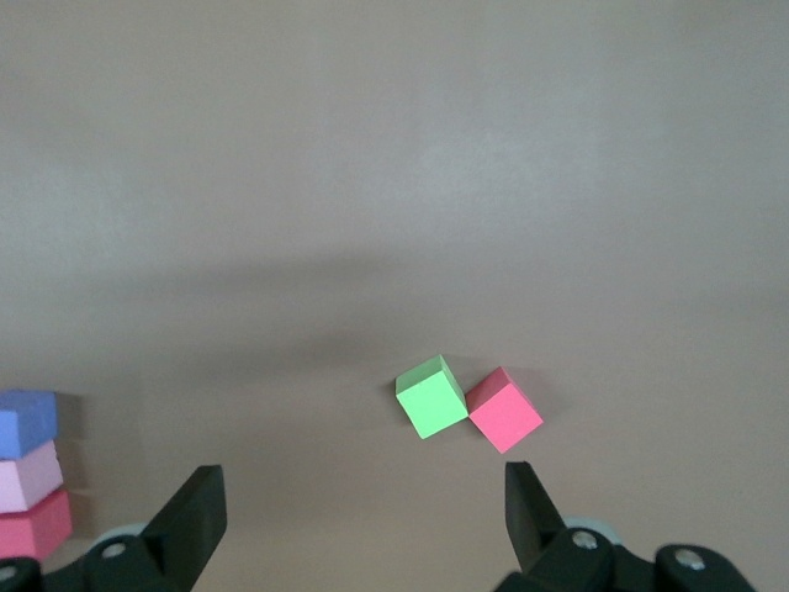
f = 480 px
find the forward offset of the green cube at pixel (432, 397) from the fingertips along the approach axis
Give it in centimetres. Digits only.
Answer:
34.7
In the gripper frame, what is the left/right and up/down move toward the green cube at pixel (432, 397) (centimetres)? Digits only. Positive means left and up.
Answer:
-5.2, -9.0
